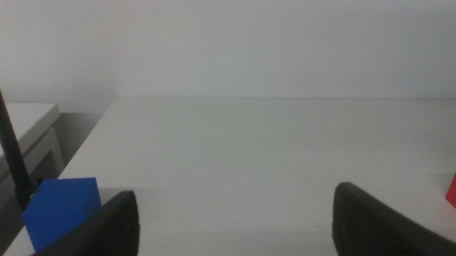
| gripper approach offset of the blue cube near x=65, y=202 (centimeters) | 15.7 |
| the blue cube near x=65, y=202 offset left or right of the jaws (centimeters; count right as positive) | -15.4 |
